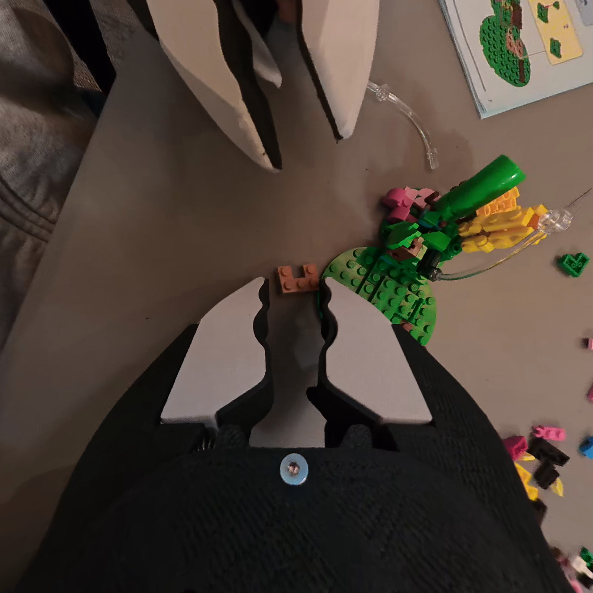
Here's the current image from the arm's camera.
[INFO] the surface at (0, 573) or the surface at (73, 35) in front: the surface at (0, 573)
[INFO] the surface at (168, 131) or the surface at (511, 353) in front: the surface at (168, 131)
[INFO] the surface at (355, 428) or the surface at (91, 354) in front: the surface at (355, 428)
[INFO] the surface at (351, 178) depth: 6.2 inches
